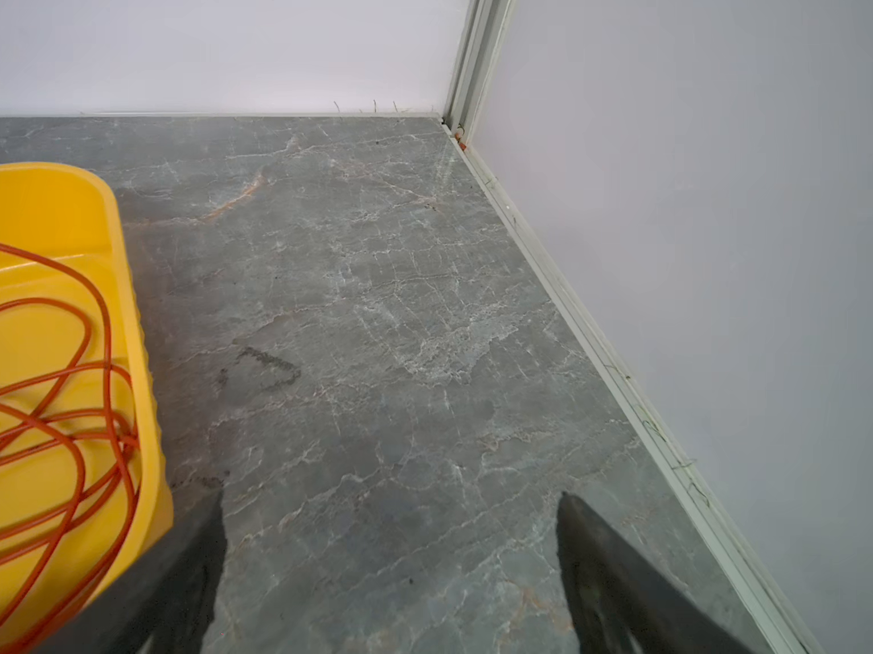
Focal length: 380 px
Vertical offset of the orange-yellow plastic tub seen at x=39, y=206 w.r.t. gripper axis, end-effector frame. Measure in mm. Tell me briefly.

Approximately 29 millimeters up.

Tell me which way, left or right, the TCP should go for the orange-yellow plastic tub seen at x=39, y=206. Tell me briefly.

Going by the photo, left.

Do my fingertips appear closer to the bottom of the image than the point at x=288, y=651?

No.

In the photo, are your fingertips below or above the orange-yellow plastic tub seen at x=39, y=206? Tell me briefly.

The fingertips appear below the orange-yellow plastic tub seen at x=39, y=206 in the photo.

